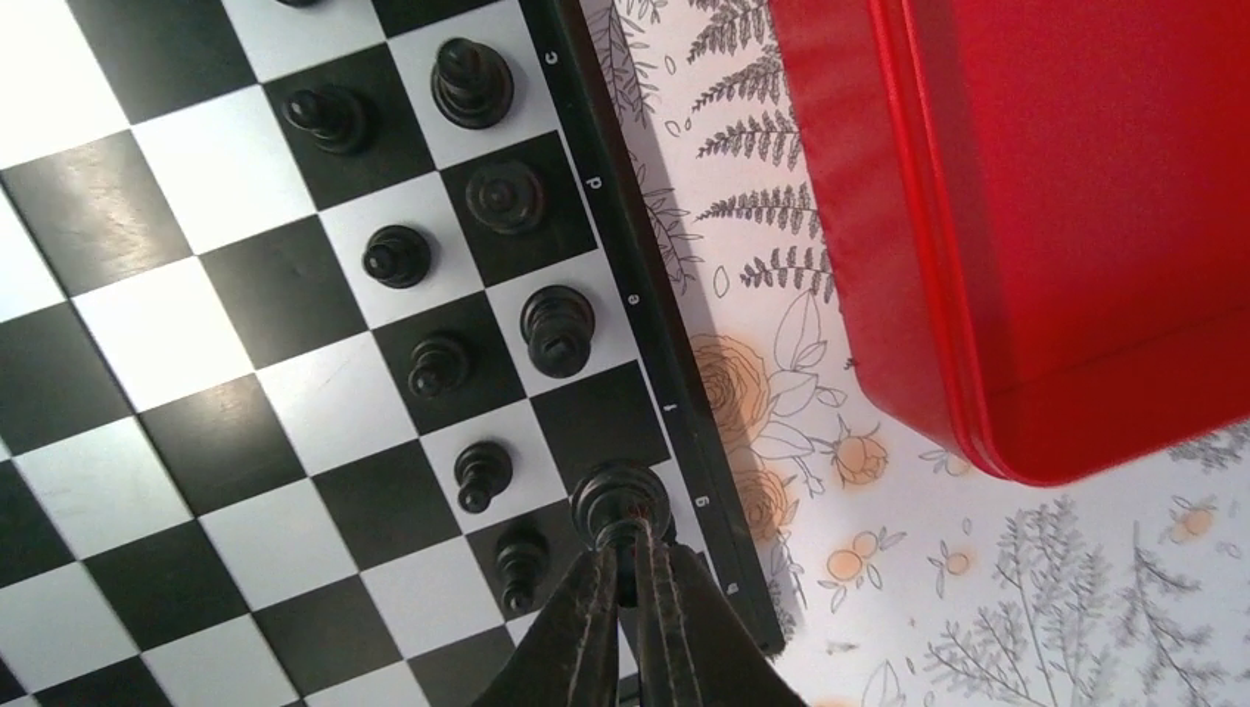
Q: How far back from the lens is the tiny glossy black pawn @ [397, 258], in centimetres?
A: Around 15.2 cm.
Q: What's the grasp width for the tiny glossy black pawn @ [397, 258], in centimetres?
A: I'd put it at 1.5 cm.
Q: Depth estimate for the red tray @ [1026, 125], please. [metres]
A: Close to 0.187 m.
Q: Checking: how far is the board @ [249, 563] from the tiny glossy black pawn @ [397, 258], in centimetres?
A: roughly 9.8 cm
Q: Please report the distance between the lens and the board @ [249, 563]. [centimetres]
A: Close to 17.4 cm.
